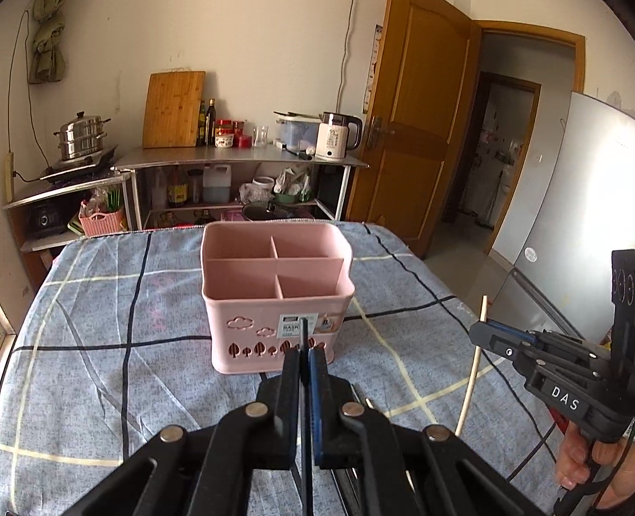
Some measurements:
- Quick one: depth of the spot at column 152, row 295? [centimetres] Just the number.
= 35.1
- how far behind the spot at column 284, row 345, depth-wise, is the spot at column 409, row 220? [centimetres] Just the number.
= 154.7
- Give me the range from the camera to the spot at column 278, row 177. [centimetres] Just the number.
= 153.2
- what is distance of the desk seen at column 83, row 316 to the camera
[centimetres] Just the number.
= 28.4
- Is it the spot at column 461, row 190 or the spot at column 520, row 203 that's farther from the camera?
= spot at column 461, row 190
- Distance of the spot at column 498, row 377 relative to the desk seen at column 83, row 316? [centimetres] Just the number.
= 62.7
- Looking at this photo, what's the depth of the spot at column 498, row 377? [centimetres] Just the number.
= 32.3
